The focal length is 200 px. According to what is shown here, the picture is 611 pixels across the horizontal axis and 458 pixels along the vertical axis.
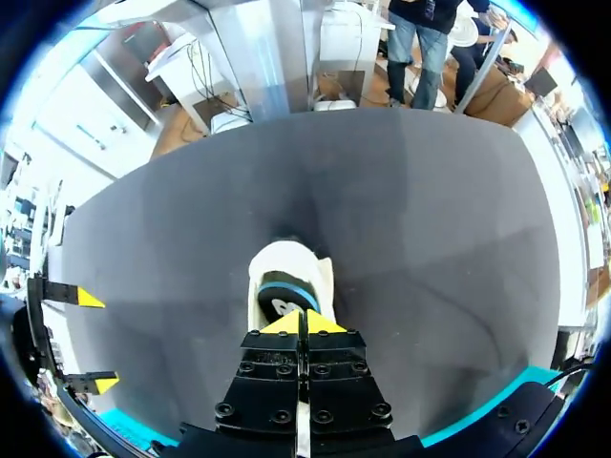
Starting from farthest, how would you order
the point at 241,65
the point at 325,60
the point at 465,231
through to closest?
the point at 325,60
the point at 241,65
the point at 465,231

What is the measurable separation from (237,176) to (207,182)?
0.181 ft

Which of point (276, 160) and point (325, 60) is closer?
point (276, 160)

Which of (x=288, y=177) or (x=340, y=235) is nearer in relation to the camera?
(x=340, y=235)

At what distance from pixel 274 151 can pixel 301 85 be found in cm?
44.4

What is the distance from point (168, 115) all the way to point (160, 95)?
1.286ft

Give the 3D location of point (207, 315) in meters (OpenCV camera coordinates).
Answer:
(-0.142, 0.120, 0.255)

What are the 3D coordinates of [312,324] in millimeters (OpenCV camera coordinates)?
(4, 46, 95)

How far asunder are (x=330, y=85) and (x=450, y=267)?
1.630 m

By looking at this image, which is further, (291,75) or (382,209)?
(291,75)

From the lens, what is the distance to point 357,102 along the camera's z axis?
109.8cm

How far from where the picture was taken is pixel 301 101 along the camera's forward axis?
0.623 metres

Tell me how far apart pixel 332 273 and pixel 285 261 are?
10.6cm

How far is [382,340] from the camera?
23.1 centimetres

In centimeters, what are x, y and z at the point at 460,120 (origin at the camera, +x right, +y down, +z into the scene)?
(35.8, -25.8, 30.2)

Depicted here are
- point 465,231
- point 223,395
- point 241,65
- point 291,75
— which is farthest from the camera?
point 291,75

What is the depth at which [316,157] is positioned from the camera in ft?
0.974

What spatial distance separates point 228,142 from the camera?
318 mm

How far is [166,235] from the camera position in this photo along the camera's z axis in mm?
289

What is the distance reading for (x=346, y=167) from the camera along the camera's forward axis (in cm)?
29.0

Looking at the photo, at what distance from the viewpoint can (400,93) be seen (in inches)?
41.58

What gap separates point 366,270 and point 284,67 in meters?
0.569

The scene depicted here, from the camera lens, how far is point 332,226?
27.1 cm
